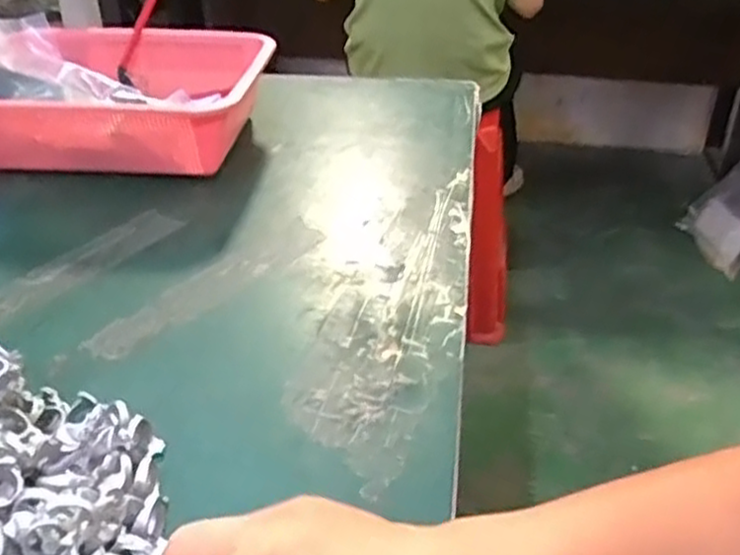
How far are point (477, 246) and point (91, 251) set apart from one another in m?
1.016

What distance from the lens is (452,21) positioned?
125.1 centimetres

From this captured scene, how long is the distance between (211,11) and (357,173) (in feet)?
5.281

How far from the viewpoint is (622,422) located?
141.9 centimetres

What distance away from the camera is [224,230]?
60.3cm

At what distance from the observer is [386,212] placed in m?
0.607

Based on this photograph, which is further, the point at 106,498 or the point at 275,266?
the point at 275,266

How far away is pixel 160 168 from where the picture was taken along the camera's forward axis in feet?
2.140

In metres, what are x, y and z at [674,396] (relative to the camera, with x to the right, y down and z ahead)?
(0.609, 0.239, 1.469)

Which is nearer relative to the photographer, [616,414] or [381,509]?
[381,509]

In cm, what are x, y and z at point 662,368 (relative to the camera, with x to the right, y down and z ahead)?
(61.8, 19.1, 154.9)

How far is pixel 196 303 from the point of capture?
1.676 ft

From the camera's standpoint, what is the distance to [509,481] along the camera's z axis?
1.311 m

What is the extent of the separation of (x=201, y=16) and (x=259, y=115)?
4.975ft

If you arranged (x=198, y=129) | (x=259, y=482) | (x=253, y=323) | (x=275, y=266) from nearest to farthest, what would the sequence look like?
(x=259, y=482) < (x=253, y=323) < (x=275, y=266) < (x=198, y=129)

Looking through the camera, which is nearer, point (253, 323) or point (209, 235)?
point (253, 323)

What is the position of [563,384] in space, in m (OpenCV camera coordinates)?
(0.387, 0.214, 1.468)

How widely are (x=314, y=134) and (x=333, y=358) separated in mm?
359

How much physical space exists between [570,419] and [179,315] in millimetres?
1095

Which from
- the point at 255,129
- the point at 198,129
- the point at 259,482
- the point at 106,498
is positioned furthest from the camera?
the point at 255,129

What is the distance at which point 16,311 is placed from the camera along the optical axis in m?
0.511

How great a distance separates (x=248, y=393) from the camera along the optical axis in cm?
43.8

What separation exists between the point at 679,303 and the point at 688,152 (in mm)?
853
